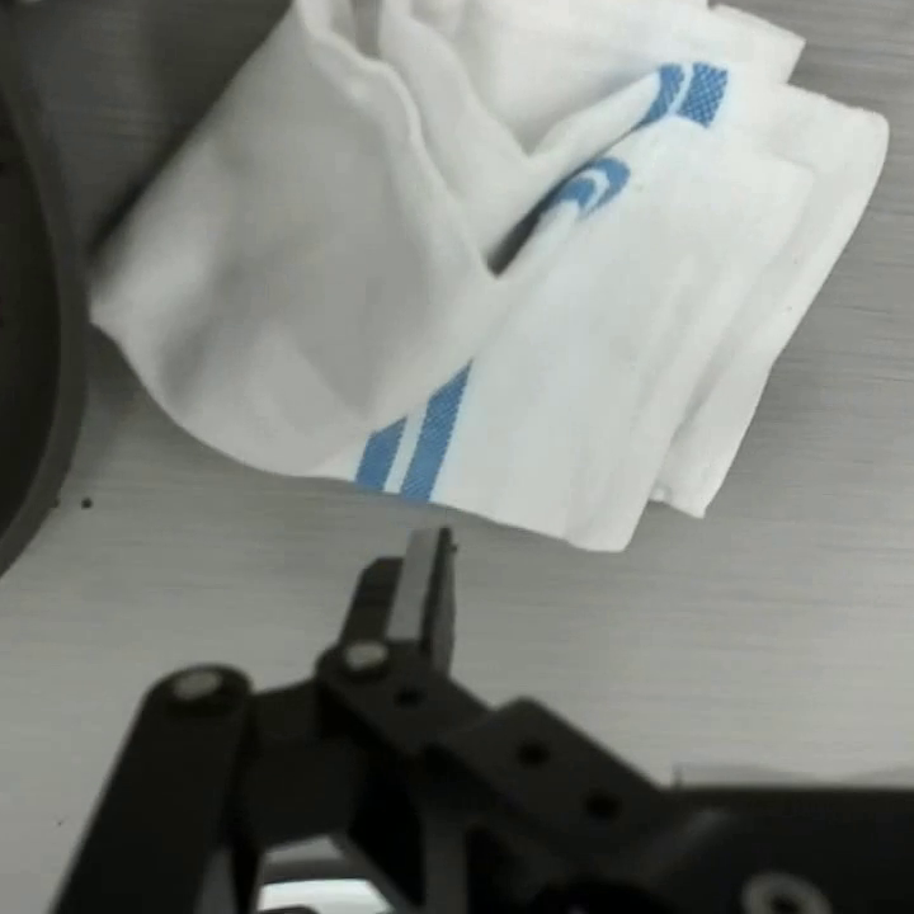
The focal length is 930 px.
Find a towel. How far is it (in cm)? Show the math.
Pixel: (462, 268)
Opposite edges: (173, 159), (803, 313)
Apparent span = sqrt((803 - 173)^2 + (313 - 159)^2) = 649 px
Real span: about 18.1 cm
Depth = focal length * real span / apparent span = 930 * 18.1 / 649 = 25.9 cm
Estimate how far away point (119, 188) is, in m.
0.26
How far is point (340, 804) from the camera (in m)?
0.11
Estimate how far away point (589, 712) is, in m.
0.39
